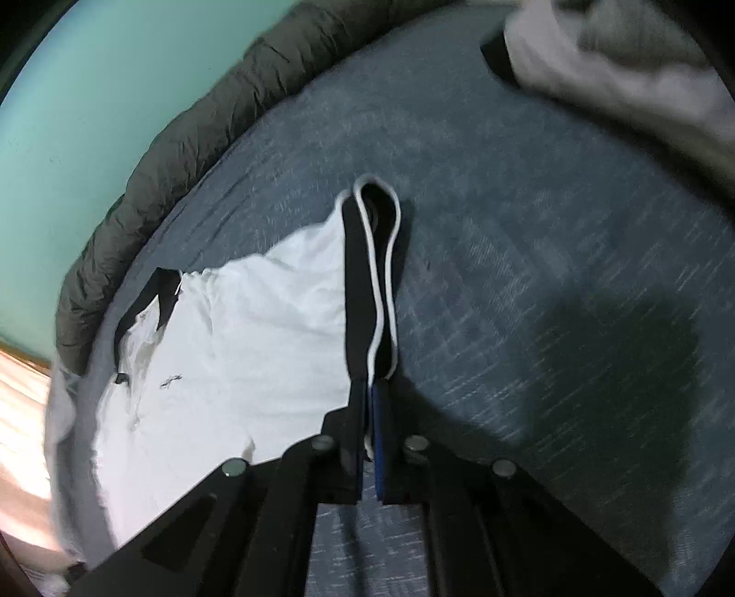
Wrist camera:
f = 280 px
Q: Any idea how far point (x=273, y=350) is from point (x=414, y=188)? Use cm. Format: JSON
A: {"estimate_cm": 13.6}
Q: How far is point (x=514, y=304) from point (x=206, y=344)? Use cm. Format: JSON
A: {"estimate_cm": 22.2}
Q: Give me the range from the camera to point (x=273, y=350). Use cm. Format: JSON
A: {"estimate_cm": 16.5}
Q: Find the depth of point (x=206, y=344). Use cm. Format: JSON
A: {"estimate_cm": 20.7}
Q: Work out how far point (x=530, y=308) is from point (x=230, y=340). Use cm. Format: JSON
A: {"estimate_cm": 19.2}
